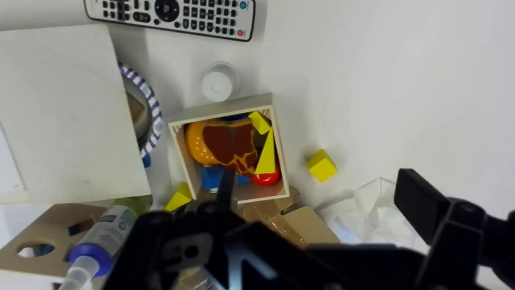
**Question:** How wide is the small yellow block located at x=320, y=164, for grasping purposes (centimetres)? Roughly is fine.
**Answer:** roughly 3 cm

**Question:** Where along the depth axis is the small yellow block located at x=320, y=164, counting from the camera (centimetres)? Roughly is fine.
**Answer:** roughly 40 cm

